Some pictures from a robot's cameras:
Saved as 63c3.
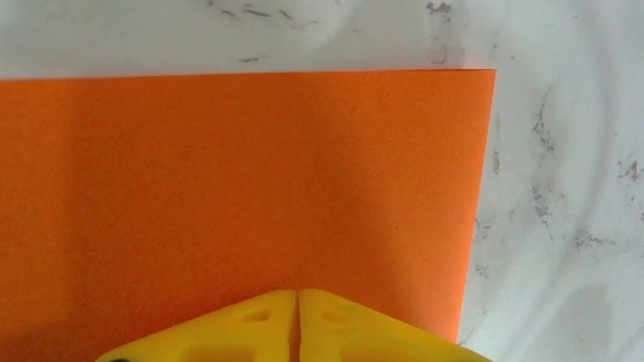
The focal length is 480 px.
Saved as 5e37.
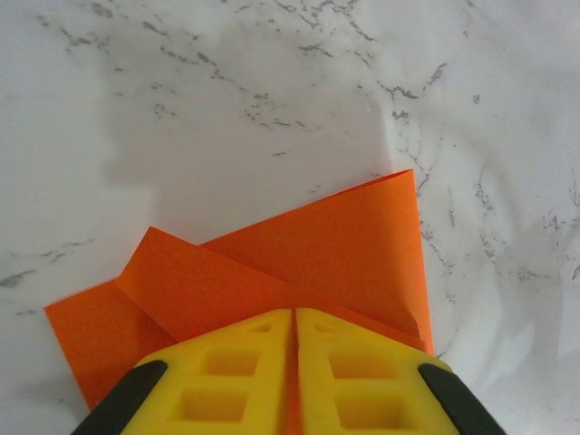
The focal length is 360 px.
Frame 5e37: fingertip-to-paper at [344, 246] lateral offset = Right by 1.4 cm.
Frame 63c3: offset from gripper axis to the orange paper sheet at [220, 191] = Left by 1.2 cm; up by 3.2 cm.
